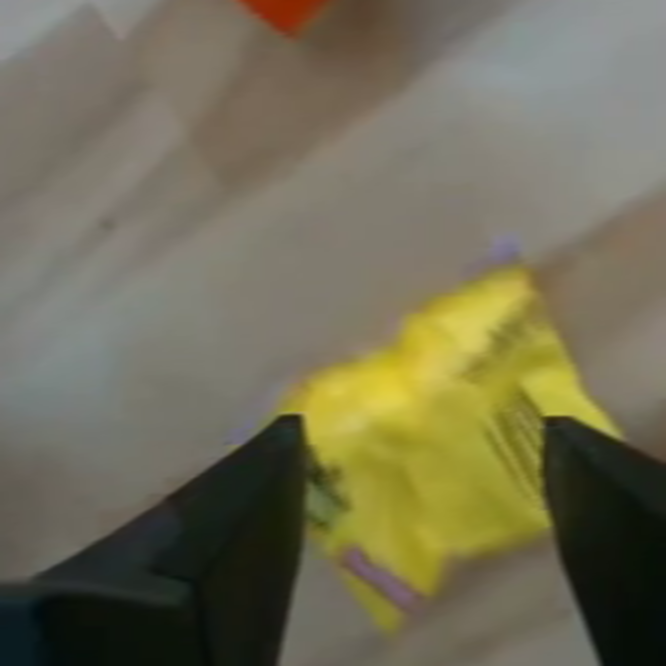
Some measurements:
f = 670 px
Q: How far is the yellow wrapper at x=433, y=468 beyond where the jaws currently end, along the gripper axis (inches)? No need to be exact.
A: ~1 inch
